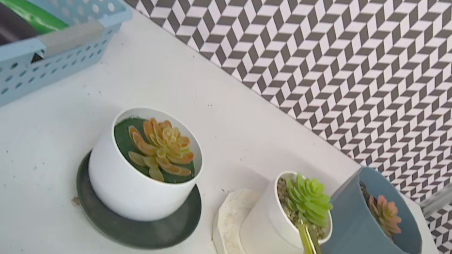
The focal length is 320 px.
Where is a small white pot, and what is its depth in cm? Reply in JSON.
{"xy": [272, 243], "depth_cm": 37.9}
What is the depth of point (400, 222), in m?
0.52
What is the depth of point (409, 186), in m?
0.96
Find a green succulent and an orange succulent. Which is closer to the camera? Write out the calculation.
Green succulent: pixel (307, 200), depth: about 38.5 cm
Orange succulent: pixel (165, 152), depth: about 31.6 cm
Compare the depths: 31.6 < 38.5
Closer to the camera: orange succulent
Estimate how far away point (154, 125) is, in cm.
31.8
